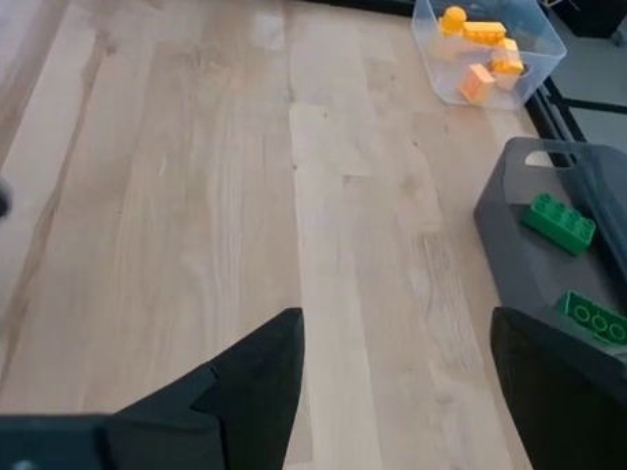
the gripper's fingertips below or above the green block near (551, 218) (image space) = below
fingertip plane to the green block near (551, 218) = 11.9 inches
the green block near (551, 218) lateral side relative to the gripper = right
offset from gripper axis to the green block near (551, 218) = 6.9 inches right, then 2.5 inches down
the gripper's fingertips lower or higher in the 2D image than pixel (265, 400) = higher
